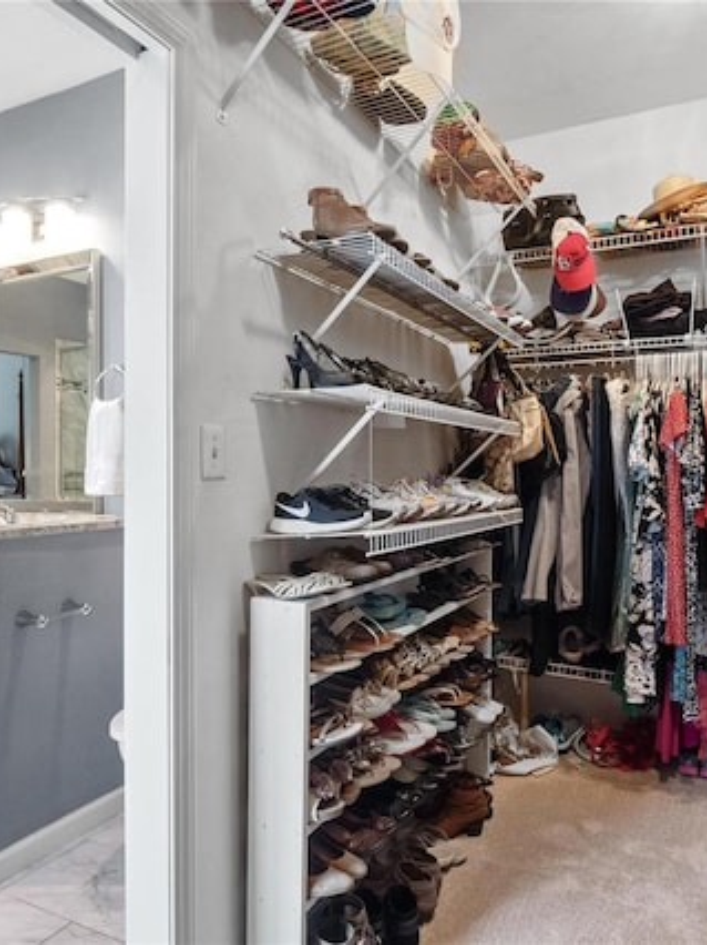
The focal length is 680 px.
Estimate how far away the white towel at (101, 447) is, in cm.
221.3
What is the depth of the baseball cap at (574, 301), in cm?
270.9
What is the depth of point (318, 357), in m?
1.632
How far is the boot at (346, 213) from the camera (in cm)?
154.8
